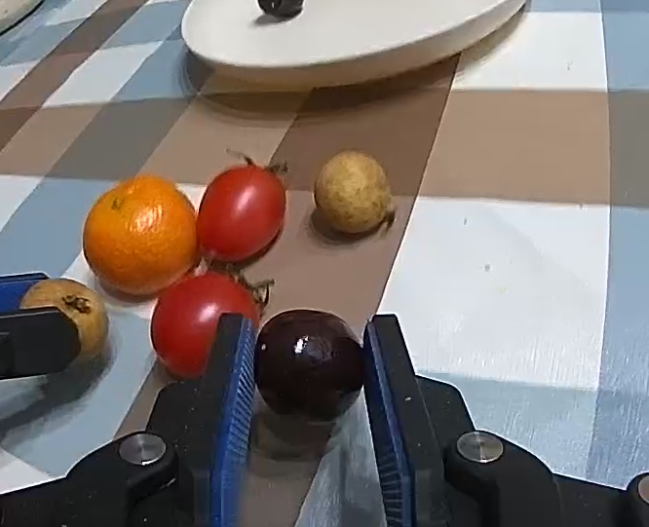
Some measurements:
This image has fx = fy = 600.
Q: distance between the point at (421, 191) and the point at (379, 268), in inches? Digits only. 1.4
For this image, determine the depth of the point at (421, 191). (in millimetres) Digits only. 204
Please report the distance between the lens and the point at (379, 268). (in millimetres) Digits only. 187
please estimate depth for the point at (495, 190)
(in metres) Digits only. 0.194
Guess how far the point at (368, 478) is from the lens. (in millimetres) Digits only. 144
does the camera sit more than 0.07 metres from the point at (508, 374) yes
